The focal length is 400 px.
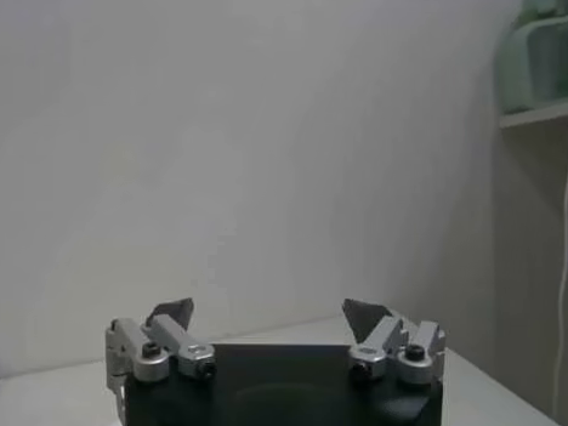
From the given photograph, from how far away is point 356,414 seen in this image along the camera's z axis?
0.411 ft

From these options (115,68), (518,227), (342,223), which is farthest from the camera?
(518,227)

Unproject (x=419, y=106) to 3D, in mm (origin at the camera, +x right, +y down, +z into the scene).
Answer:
(217, -173, 661)

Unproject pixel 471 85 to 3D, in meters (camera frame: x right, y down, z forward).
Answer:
(0.306, -0.209, 0.677)

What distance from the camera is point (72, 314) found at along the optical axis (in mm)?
576

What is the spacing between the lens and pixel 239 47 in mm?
596

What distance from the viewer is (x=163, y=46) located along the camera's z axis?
1.887 feet

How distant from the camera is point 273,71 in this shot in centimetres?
60.9

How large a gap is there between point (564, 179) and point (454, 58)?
0.288 metres

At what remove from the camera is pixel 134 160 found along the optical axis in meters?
0.581

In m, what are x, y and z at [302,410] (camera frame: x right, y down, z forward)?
(0.006, 0.062, 0.126)

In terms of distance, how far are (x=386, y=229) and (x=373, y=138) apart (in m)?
0.149

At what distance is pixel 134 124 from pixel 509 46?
603 millimetres

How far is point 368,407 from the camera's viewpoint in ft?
0.425

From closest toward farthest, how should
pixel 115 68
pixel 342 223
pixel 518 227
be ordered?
pixel 115 68, pixel 342 223, pixel 518 227

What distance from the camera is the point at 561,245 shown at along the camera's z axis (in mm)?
735

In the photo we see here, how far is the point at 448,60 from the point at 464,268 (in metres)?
0.347

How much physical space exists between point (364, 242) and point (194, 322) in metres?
0.300

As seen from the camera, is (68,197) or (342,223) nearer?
(68,197)

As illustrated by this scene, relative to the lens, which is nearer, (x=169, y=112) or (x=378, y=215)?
(x=169, y=112)

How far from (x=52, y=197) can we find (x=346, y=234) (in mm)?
458

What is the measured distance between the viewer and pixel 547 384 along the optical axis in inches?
29.49

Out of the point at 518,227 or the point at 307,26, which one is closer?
the point at 307,26
